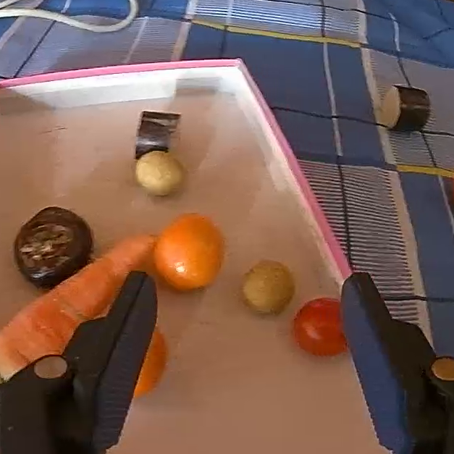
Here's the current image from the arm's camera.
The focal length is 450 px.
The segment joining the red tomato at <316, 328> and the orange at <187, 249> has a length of 0.071 m.
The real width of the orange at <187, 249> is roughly 0.033 m.
